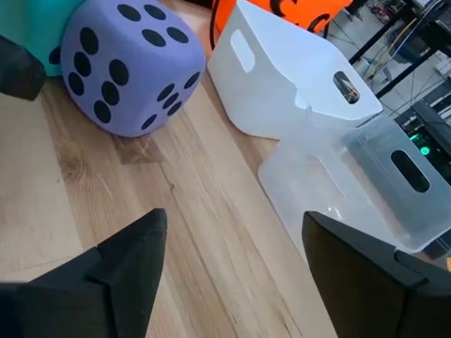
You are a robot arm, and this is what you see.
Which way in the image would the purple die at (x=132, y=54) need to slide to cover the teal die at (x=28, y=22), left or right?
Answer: left
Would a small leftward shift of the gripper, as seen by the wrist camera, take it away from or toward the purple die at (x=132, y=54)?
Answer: toward
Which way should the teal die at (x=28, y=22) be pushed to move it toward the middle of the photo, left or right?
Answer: right
